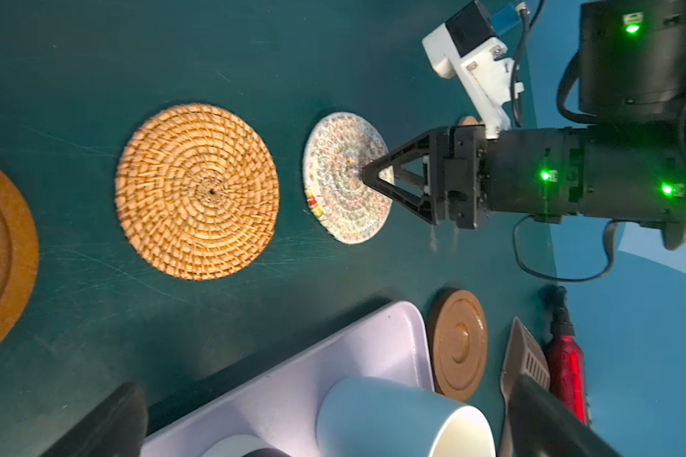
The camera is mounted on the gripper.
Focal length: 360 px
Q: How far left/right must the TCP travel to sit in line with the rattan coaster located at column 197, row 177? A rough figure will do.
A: 8 cm left.
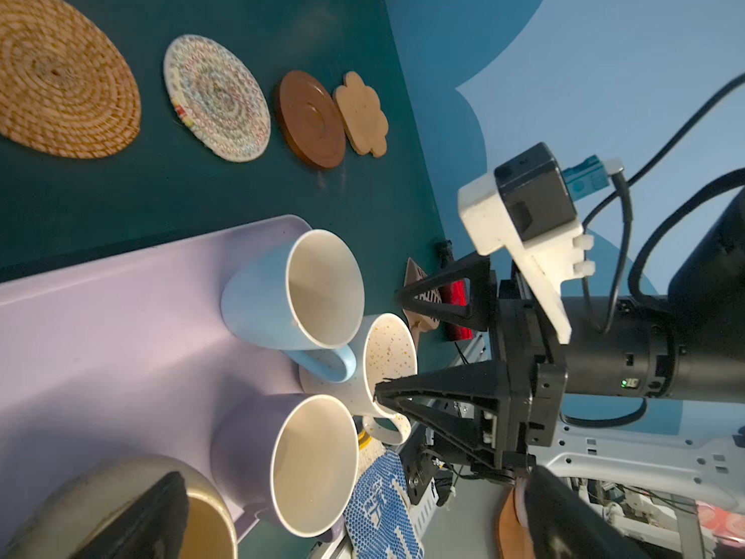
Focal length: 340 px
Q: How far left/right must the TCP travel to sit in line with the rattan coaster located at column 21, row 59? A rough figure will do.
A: 20 cm left.
